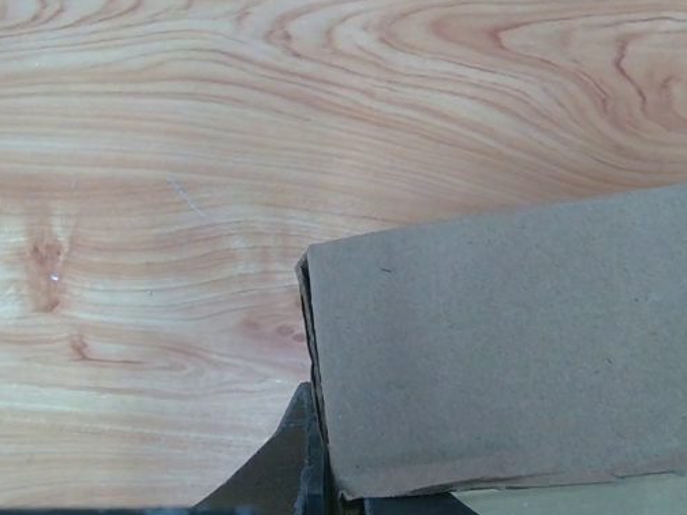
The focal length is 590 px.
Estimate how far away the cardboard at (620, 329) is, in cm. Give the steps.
Real span ≈ 4.4 cm
Edges: (602, 199), (641, 473)
Span in pixels = √((641 − 602)² + (473 − 199)²) = 277 px
Distance from the camera = focal length × real span / span in pixels = 590 × 4.4 / 277 = 9.4 cm
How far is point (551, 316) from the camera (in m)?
0.092
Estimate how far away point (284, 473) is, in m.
0.090
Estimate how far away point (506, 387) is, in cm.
9.0
